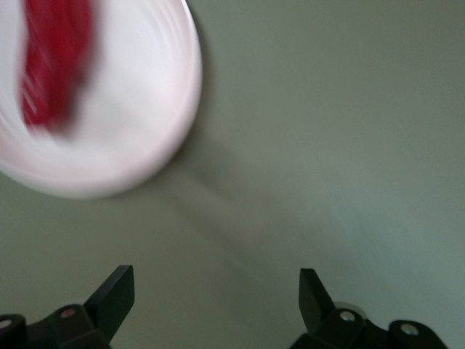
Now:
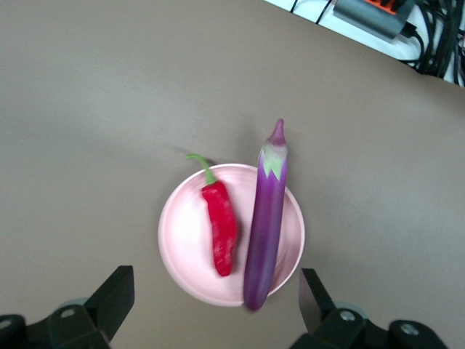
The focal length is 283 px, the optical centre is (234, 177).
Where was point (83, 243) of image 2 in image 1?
out of view
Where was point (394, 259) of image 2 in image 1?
[340, 205]
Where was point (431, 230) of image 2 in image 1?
[412, 177]
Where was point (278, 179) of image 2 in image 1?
out of view
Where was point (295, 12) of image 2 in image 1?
out of view
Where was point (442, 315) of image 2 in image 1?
[377, 311]
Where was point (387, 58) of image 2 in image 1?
out of view
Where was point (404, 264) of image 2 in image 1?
[351, 218]
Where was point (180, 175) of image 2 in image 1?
out of view
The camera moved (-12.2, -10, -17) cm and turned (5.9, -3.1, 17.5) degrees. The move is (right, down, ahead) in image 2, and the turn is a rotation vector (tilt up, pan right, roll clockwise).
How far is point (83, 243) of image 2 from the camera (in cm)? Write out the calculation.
Match in image 1: out of view, so can't triangulate
Depth by eye ≈ 41.5 cm
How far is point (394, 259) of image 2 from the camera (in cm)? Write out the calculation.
Match in image 1: (340, 205)
Lens distortion: small
Corrected for the turn = (340, 205) rotated by (-5.9, 3.1, -17.5) degrees = (367, 198)
Disparity in y = 198 − 259 = -61 px
Pixels from centre = 198 − 177 = 21 px
Depth = (focal length × move down − pixels from centre × move ahead) ÷ disparity = (283 × (-10) − 21 × (-17)) ÷ (-61) = (-2830 − (-357)) ÷ (-61) = -2473 ÷ (-61) = 40.5 cm
